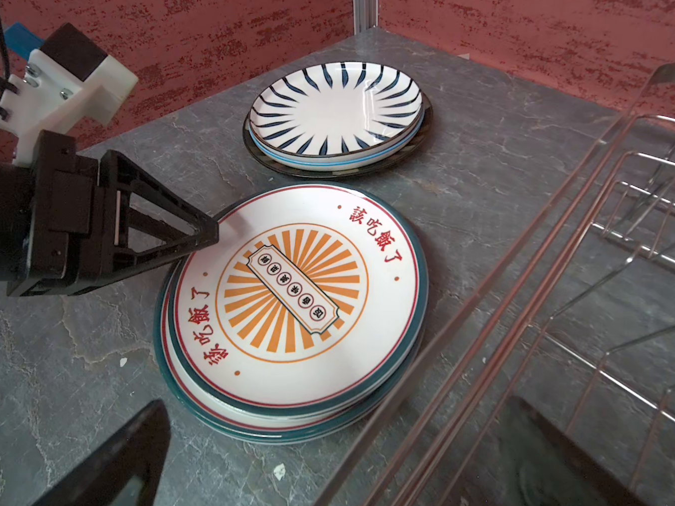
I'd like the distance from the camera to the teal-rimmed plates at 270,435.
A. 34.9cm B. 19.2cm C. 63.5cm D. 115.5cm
B.
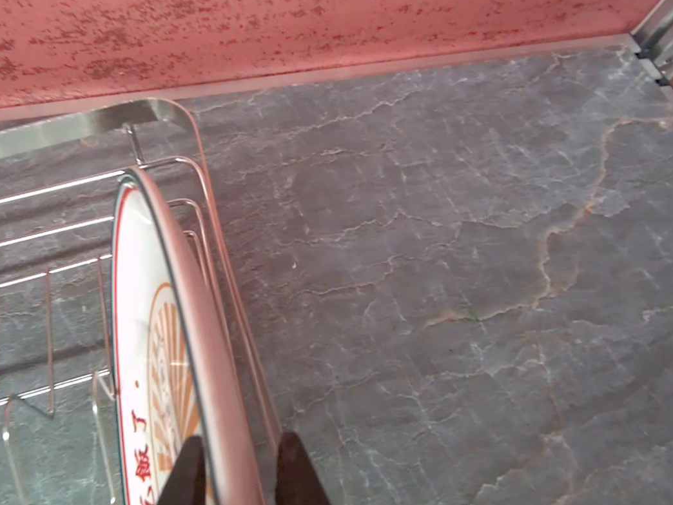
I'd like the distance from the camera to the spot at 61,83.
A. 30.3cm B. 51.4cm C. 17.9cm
A.
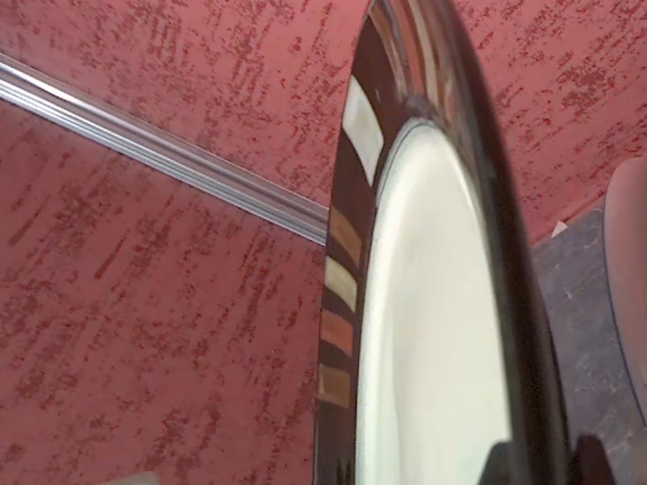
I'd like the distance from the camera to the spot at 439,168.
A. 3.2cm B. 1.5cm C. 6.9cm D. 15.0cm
D.
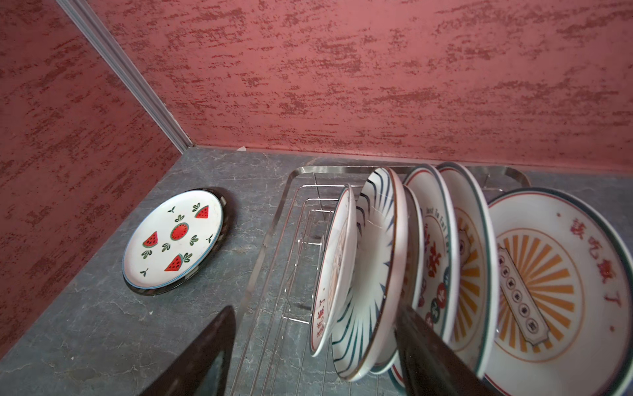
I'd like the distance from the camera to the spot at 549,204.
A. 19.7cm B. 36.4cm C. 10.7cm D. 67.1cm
A.
